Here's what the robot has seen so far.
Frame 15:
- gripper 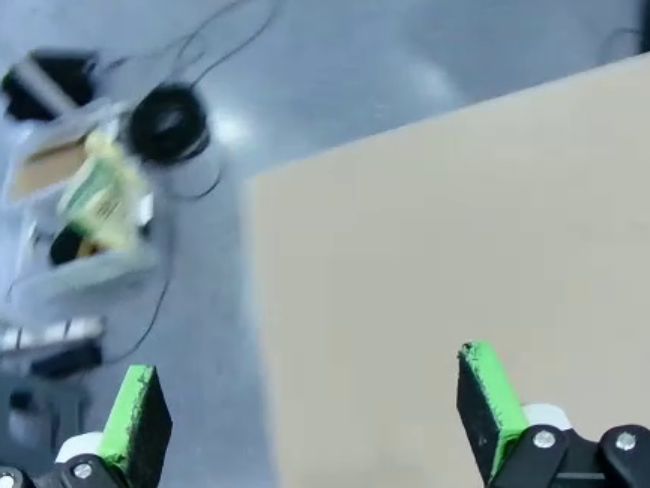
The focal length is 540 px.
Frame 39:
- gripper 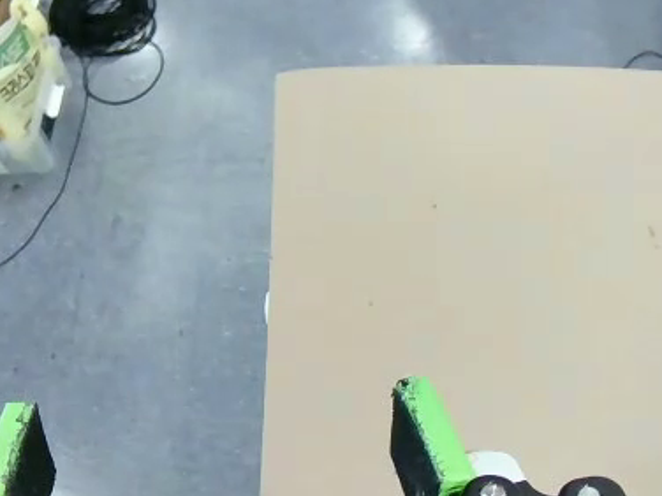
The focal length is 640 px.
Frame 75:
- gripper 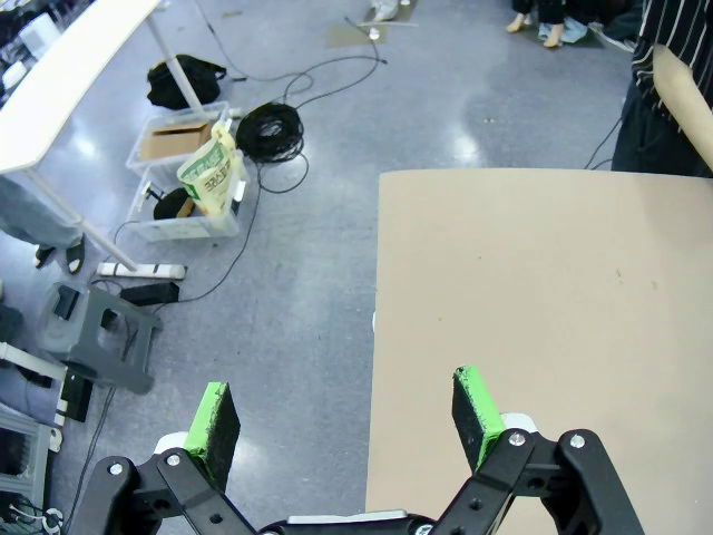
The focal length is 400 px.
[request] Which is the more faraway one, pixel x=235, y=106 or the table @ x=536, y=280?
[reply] Pixel x=235, y=106.
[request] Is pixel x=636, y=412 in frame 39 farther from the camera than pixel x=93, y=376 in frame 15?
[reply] No.
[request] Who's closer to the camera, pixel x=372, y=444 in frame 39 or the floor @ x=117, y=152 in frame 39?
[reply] Pixel x=372, y=444 in frame 39.
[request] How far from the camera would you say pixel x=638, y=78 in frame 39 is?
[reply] 0.55 m.
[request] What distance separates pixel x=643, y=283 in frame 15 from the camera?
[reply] 0.42 m.
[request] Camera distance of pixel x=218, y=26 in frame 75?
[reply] 2.65 m.
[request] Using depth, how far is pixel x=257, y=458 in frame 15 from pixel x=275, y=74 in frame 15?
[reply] 1.33 m.
